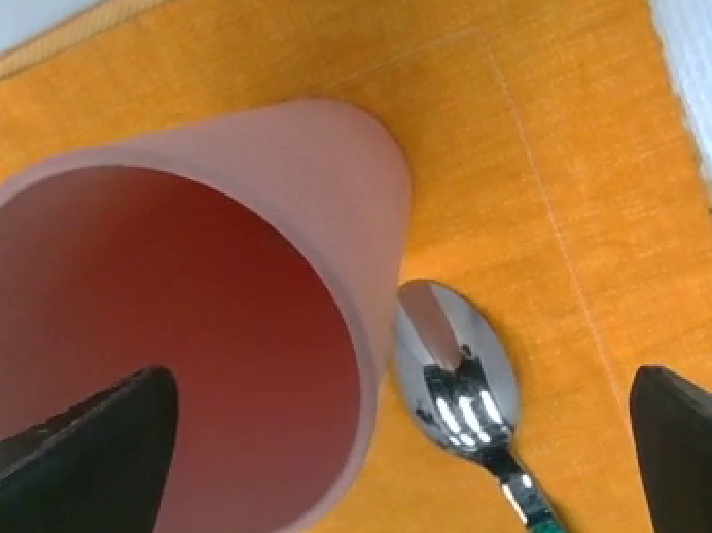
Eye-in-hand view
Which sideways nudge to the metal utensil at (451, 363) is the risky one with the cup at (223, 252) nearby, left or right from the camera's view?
Left.
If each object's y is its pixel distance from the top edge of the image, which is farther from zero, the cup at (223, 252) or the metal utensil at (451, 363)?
The metal utensil.
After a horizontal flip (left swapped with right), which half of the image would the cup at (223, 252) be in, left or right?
Right.
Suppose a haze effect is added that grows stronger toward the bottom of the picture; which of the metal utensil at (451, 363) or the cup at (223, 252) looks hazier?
The metal utensil.
